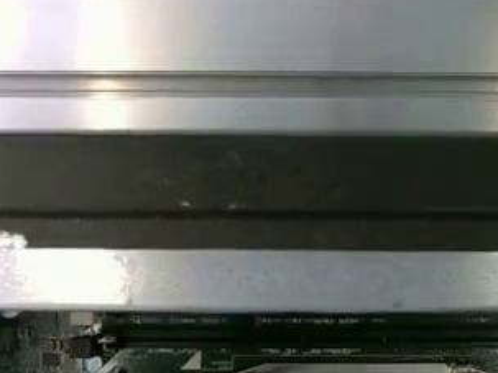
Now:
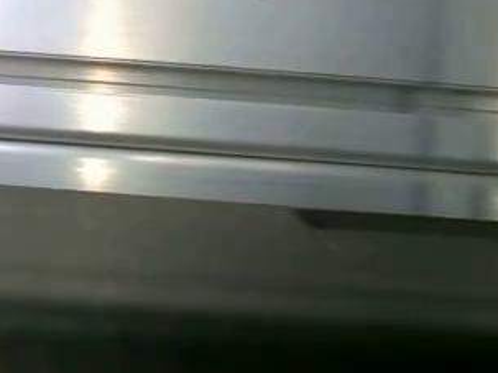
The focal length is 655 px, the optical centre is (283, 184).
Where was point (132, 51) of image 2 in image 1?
[226, 63]
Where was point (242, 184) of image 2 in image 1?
hidden
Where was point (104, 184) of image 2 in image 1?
hidden
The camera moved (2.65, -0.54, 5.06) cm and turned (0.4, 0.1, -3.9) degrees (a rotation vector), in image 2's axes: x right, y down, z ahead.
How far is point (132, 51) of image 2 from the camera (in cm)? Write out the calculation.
Same point in image 1: (226, 63)
Lens distortion: small
With the camera's turn undone = (226, 63) rotated by (-0.4, -0.1, 3.9) degrees = (233, 64)
Parallax in x = 233 - 132 = 101 px
Pixels from centre = 233 - 283 = -50 px
Depth = (focal length * move right - pixels from centre * move ahead) / parallax = (655 * 2.65 - (-50) * 5.06) / 101 = (1735.75 - (-253)) / 101 = 1988.75 / 101 = 19.7 cm
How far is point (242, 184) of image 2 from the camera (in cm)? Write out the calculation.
Same point in image 1: hidden, so can't triangulate
Depth by eye ~ 22.1 cm
